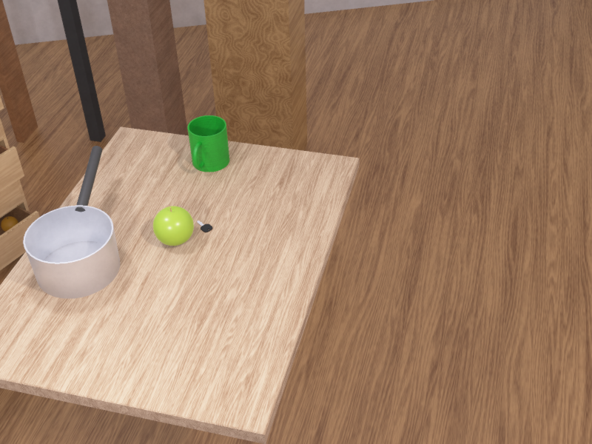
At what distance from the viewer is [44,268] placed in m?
1.493

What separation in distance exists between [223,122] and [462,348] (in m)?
1.219

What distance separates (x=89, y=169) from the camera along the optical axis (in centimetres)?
166.6

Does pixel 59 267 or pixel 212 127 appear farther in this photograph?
pixel 212 127

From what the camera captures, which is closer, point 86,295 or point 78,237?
point 86,295

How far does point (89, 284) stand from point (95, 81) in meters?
2.610

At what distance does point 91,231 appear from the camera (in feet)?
5.385

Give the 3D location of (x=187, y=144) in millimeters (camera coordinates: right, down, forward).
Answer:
(-260, -186, 1922)

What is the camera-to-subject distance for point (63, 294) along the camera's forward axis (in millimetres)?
1531

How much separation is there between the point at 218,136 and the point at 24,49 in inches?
111.13

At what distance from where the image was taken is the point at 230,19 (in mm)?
2931

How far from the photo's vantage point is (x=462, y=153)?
3.402 metres

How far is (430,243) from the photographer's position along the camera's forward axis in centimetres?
297.4

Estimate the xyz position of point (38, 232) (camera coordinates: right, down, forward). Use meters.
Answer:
(-0.510, 0.021, 1.583)

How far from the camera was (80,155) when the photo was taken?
3.463 meters

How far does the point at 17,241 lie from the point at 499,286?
1741 millimetres

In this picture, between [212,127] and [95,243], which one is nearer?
[95,243]
